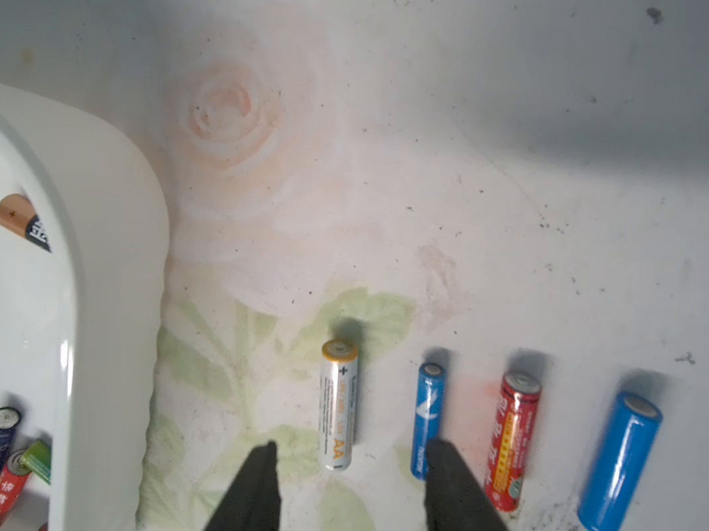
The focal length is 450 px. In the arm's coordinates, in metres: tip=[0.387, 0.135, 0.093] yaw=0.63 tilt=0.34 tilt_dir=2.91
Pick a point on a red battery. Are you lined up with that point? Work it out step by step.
Red battery: pixel (518, 401)
Spot straight below the gripper: (388, 298)
Error right in the picture ≈ 0.048 m
Error up in the picture ≈ -0.028 m
Picture right, in the arm's axes = (cos(yaw), sin(yaw)) = (cos(0.63), sin(0.63)) = (0.808, 0.589)
Picture up, in the arm's axes = (-sin(yaw), cos(yaw)) = (-0.589, 0.808)
Move = error right * picture right + error up * picture up = 0.048 * (0.808, 0.589) + (-0.028) * (-0.589, 0.808) = (0.055, 0.006) m
New position = tip + move = (0.387, 0.135) + (0.055, 0.006) = (0.442, 0.141) m
Distance to move = sqrt(0.055^2 + 0.006^2) = 0.055 m
Lined up (within 0.02 m)? 0.055 >= 0.02, so no
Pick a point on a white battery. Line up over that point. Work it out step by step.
White battery: pixel (336, 428)
Spot straight below the gripper: (388, 298)
Error right in the picture ≈ -0.017 m
Error up in the picture ≈ -0.049 m
Picture right, in the arm's axes = (cos(yaw), sin(yaw)) = (cos(0.63), sin(0.63)) = (0.808, 0.589)
Picture up, in the arm's axes = (-sin(yaw), cos(yaw)) = (-0.589, 0.808)
Move = error right * picture right + error up * picture up = -0.017 * (0.808, 0.589) + (-0.049) * (-0.589, 0.808) = (0.015, -0.050) m
New position = tip + move = (0.387, 0.135) + (0.015, -0.050) = (0.402, 0.085) m
Distance to move = sqrt(0.015^2 + (-0.050)^2) = 0.052 m
Lined up before moving (within 0.02 m)? 0.052 >= 0.02, so no
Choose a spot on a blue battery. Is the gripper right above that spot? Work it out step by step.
Blue battery: pixel (429, 395)
Spot straight below the gripper: (388, 298)
Error right in the picture ≈ 0.018 m
Error up in the picture ≈ -0.032 m
Picture right, in the arm's axes = (cos(yaw), sin(yaw)) = (cos(0.63), sin(0.63)) = (0.808, 0.589)
Picture up, in the arm's axes = (-sin(yaw), cos(yaw)) = (-0.589, 0.808)
Move = error right * picture right + error up * picture up = 0.018 * (0.808, 0.589) + (-0.032) * (-0.589, 0.808) = (0.033, -0.015) m
New position = tip + move = (0.387, 0.135) + (0.033, -0.015) = (0.420, 0.120) m
Distance to move = sqrt(0.033^2 + (-0.015)^2) = 0.036 m
Lined up (within 0.02 m)? 0.036 >= 0.02, so no
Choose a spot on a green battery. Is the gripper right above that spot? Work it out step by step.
Green battery: pixel (39, 453)
Spot straight below the gripper: (388, 298)
Error right in the picture ≈ -0.170 m
Error up in the picture ≈ -0.090 m
Picture right, in the arm's axes = (cos(yaw), sin(yaw)) = (cos(0.63), sin(0.63)) = (0.808, 0.589)
Picture up, in the arm's axes = (-sin(yaw), cos(yaw)) = (-0.589, 0.808)
Move = error right * picture right + error up * picture up = -0.170 * (0.808, 0.589) + (-0.090) * (-0.589, 0.808) = (-0.084, -0.173) m
New position = tip + move = (0.387, 0.135) + (-0.084, -0.173) = (0.303, -0.038) m
Distance to move = sqrt((-0.084)^2 + (-0.173)^2) = 0.192 m
Lined up (within 0.02 m)? 0.192 >= 0.02, so no
